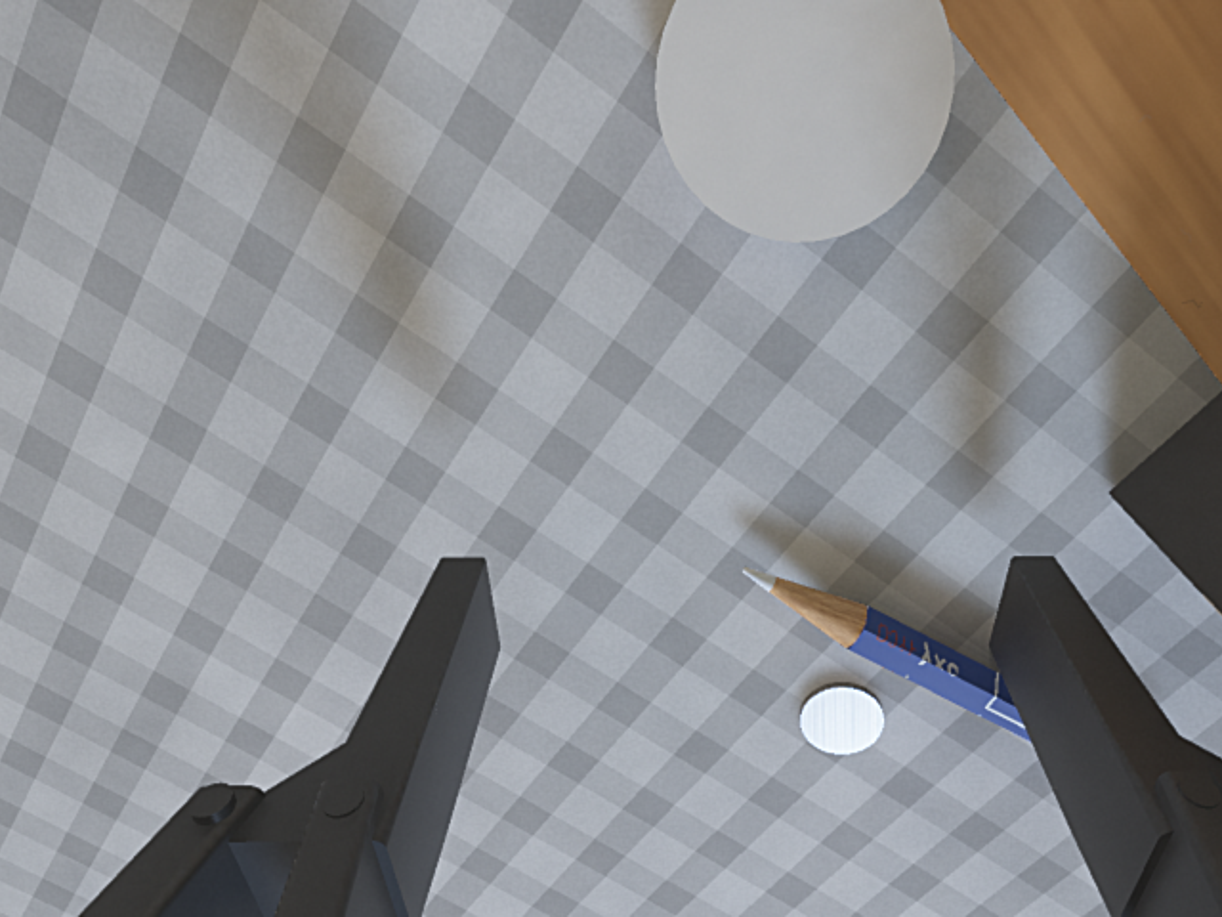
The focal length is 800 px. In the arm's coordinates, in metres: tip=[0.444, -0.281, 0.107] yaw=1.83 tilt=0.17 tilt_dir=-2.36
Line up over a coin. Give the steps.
Coin: at (841, 717)
Spot straight below the gripper: (750, 549)
Gap right in the image ~ 0.021 m
Gap up in the image ~ -0.040 m
Image right, in the arm's axes = (cos(yaw), sin(yaw)) = (cos(1.83), sin(1.83)) = (-0.256, 0.967)
Image up, in the arm's axes = (-sin(yaw), cos(yaw)) = (-0.967, -0.256)
Move = gap right * image right + gap up * image up = 0.021 * (-0.256, 0.967) + (-0.040) * (-0.967, -0.256) = (0.033, 0.031) m
Goal = tip + move = (0.444, -0.281) + (0.033, 0.031) = (0.477, -0.250) m
Length of the move = sqrt(0.033**2 + 0.031**2) = 0.045 m
Lined up before the move (within 0.02 m)? 0.045 >= 0.02, so no
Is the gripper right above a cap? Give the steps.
Cap: at (802, 107)
Spot straight below the gripper: (750, 549)
Gap right in the image ~ 0.006 m
Gap up in the image ~ 0.081 m
Image right, in the arm's axes = (cos(yaw), sin(yaw)) = (cos(1.83), sin(1.83)) = (-0.256, 0.967)
Image up, in the arm's axes = (-sin(yaw), cos(yaw)) = (-0.967, -0.256)
Move = gap right * image right + gap up * image up = 0.006 * (-0.256, 0.967) + 0.081 * (-0.967, -0.256) = (-0.080, -0.015) m
Goal = tip + move = (0.444, -0.281) + (-0.080, -0.015) = (0.364, -0.296) m
Length of the move = sqrt((-0.080)**2 + (-0.015)**2) = 0.081 m
Lined up (within 0.02 m)? 0.081 >= 0.02, so no
